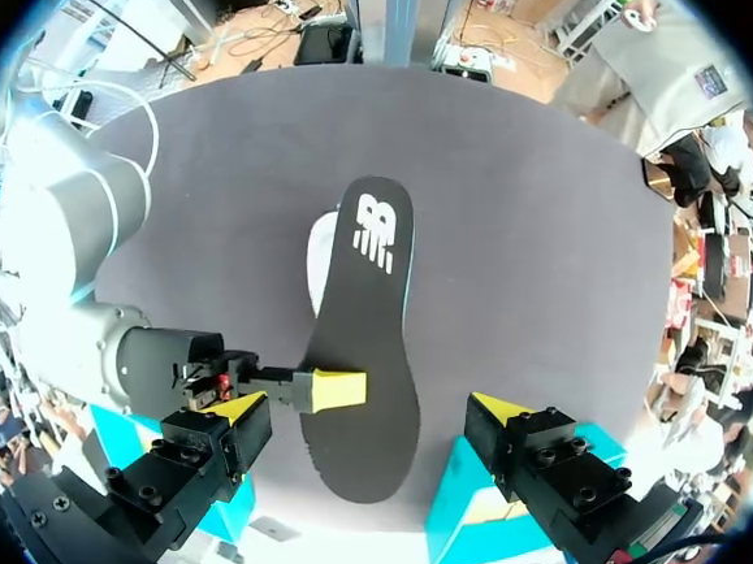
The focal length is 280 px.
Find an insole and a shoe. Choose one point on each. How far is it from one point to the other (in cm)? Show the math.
Insole: pixel (366, 312), depth ≈ 17.7 cm
Shoe: pixel (323, 251), depth ≈ 31.7 cm
Offset across the image ≈ 8.0 cm
Depth offset = 31.7 - 17.7 = 14.0 cm
Straight-line distance = sqrt(offset across the image^2 + depth offset^2) = sqrt(8.0^2 + 14.0^2) = 16.1 cm
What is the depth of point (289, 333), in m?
0.421
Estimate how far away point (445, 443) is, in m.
0.437
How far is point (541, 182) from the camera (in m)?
0.376
